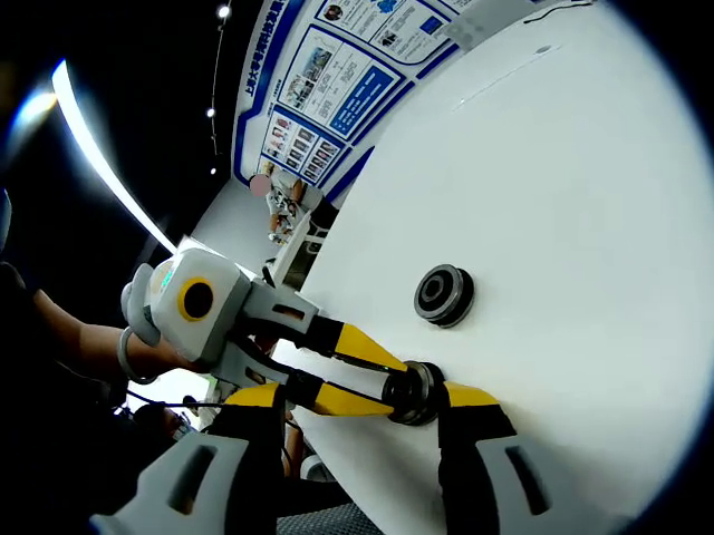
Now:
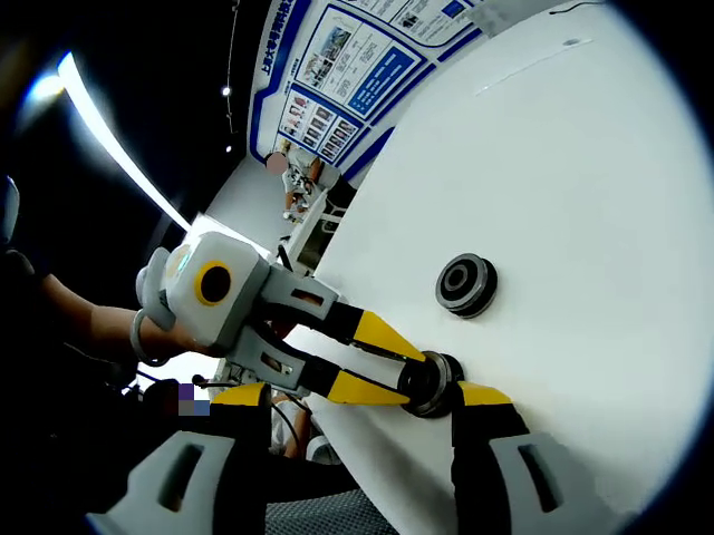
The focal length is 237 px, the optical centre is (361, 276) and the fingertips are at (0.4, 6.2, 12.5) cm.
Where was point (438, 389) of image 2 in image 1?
[421, 397]
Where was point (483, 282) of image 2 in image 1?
[459, 290]
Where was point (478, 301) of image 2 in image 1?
[455, 309]
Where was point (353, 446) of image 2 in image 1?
[342, 459]
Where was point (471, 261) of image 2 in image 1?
[446, 271]
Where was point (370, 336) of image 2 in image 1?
[352, 348]
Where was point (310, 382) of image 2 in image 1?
[295, 396]
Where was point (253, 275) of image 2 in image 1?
[235, 291]
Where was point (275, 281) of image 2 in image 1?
[256, 296]
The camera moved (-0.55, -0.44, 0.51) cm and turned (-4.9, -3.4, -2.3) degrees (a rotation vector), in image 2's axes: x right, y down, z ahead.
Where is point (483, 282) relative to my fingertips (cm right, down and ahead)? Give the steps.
Match in image 1: (459, 290)
Lens distortion: small
Without the rotation = (459, 290) rotated by (4.9, 3.4, 2.3) degrees = (475, 274)
Parallax in x = 475 − 483 = -8 px, too small to triangulate
Depth ≈ 13.2 cm
Right of the camera ≈ 7.5 cm
Down from the camera ≈ 0.4 cm
From the fingertips = (right, down, depth) − fingertips = (7.5, 0.4, 13.2) − (0.4, 6.2, 12.5) = (7.1, -5.8, 0.7) cm
Between the fingers? no
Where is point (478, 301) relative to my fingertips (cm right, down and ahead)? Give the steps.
Match in image 1: (455, 309)
Lens distortion: small
Without the rotation = (455, 309) rotated by (4.9, 3.4, 2.3) degrees = (470, 293)
Parallax in x = 470 − 478 = -8 px, too small to triangulate
Depth ≈ 13.4 cm
Right of the camera ≈ 7.2 cm
Down from the camera ≈ 1.6 cm
From the fingertips = (right, down, depth) − fingertips = (7.2, 1.6, 13.4) − (0.4, 6.2, 12.5) = (6.8, -4.6, 0.9) cm
Between the fingers? no
